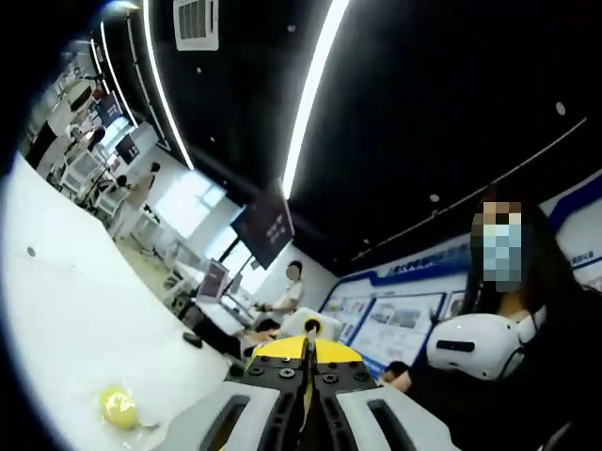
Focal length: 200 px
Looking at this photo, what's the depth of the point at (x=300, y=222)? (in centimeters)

400.2 centimeters

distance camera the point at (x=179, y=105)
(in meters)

2.638 meters

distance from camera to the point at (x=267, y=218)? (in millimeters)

1054 millimeters

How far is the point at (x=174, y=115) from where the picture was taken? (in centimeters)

285.9 centimeters

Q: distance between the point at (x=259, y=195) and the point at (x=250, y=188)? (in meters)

3.438 meters

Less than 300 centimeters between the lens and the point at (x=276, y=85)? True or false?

true

